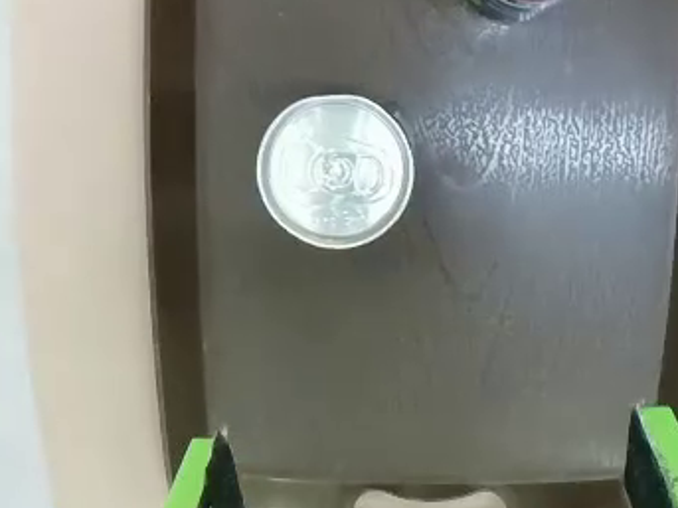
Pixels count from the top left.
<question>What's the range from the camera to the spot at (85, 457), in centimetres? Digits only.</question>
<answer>40.7</answer>
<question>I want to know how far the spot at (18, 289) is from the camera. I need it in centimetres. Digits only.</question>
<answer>38.7</answer>
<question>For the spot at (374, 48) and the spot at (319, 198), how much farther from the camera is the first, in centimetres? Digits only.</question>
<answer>10.0</answer>
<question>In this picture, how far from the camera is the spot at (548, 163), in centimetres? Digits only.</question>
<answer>34.4</answer>
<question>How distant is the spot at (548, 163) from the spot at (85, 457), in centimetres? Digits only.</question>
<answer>31.7</answer>
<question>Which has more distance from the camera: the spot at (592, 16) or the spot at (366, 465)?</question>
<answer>spot at (366, 465)</answer>
